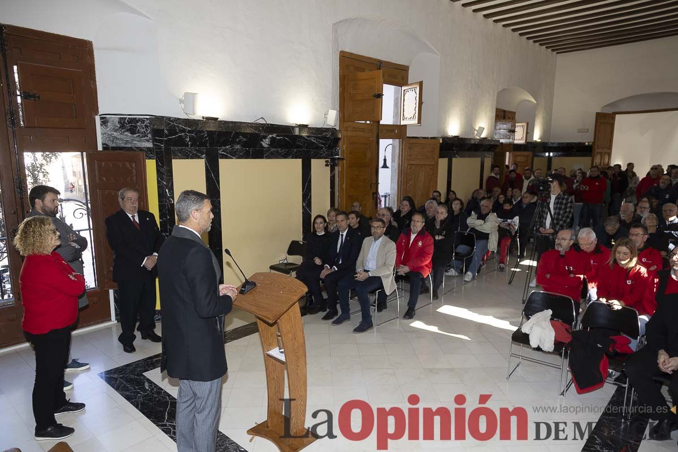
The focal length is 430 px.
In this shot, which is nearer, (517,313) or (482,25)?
(517,313)

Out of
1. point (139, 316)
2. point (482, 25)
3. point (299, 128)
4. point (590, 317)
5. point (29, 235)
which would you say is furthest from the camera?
point (482, 25)

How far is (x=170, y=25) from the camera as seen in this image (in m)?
4.79

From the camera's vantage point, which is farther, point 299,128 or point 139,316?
point 299,128

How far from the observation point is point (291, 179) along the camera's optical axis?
6238mm

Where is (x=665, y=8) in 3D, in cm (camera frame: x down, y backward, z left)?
(-430, -845, -645)

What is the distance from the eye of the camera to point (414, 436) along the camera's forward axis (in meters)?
3.08

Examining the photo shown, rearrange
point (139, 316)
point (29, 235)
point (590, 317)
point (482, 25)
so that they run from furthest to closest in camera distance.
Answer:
point (482, 25) → point (139, 316) → point (590, 317) → point (29, 235)

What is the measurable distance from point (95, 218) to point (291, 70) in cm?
320

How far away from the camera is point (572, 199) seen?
6.71m

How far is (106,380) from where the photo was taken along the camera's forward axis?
3754mm

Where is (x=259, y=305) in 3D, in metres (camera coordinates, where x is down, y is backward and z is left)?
(0.47, -2.49, 0.46)

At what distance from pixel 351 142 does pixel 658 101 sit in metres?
9.71

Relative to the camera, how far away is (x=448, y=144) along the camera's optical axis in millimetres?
9133

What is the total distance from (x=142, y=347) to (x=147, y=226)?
1.25m

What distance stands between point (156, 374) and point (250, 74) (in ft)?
12.4

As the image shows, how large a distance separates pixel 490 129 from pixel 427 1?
3735 millimetres

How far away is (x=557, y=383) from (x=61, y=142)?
5379mm

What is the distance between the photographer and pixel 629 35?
34.0 ft

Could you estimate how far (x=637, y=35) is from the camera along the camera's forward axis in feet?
33.9

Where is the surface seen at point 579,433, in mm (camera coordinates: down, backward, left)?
(1500, -3094, -1737)

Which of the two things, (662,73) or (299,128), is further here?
(662,73)

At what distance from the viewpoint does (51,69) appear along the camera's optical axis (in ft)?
14.2
